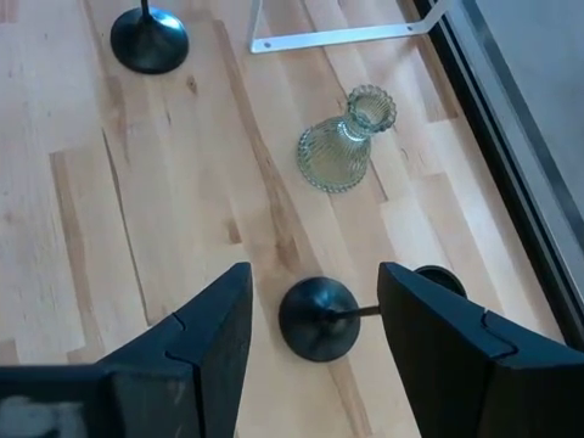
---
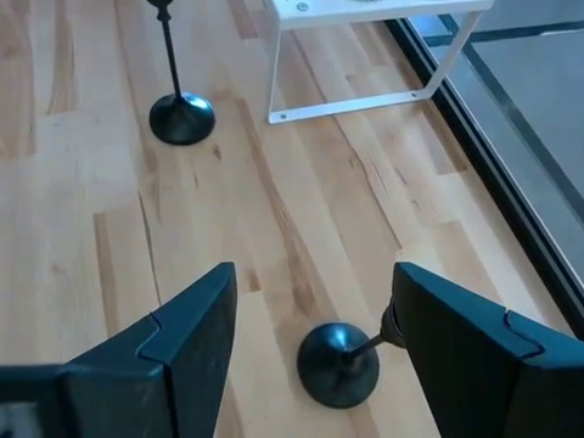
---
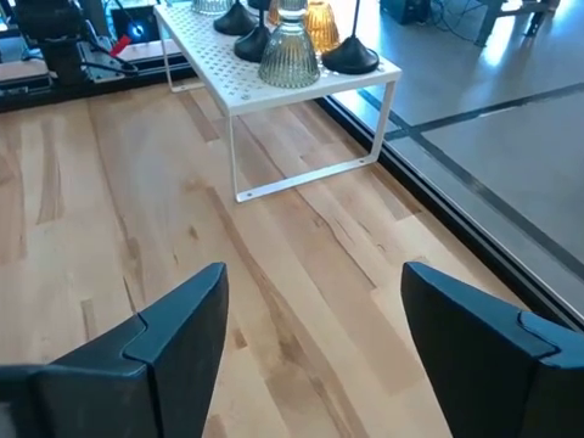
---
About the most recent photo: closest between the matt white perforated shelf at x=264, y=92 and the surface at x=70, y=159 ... the matt white perforated shelf at x=264, y=92
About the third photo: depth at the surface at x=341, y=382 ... 0.341 metres
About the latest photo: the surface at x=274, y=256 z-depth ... 0.434 metres
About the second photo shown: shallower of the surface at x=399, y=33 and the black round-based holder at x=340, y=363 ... the black round-based holder at x=340, y=363
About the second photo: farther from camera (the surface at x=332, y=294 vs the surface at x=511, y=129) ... the surface at x=511, y=129
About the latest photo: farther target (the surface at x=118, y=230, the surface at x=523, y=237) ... the surface at x=523, y=237
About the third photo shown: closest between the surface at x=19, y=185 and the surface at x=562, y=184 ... the surface at x=19, y=185
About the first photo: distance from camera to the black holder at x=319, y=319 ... 0.312 metres
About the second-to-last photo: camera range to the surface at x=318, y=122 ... 0.451 metres
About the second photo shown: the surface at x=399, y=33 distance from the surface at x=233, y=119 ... 0.267 metres
